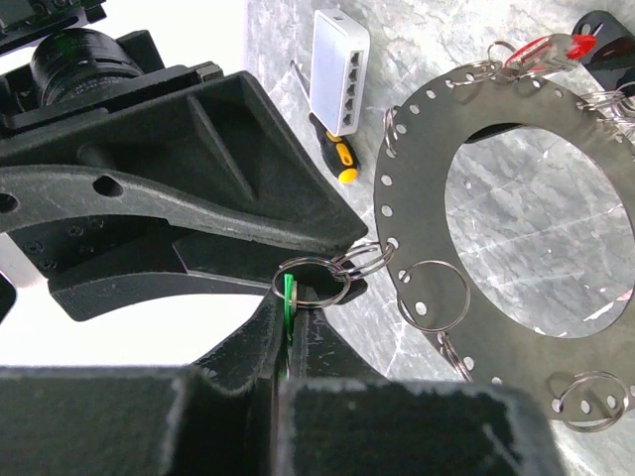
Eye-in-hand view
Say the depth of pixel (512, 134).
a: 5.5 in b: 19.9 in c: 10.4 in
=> c
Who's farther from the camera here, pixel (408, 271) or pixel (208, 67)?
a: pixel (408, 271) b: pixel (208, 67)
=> b
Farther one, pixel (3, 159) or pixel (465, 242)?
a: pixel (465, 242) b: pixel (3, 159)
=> a
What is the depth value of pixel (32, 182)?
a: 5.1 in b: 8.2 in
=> a
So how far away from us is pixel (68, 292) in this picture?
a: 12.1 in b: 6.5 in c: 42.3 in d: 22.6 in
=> b
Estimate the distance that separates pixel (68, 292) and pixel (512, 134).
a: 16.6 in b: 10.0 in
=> b
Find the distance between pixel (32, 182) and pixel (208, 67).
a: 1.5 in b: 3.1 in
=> b
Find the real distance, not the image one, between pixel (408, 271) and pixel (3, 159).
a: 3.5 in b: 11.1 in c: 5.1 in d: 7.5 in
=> c
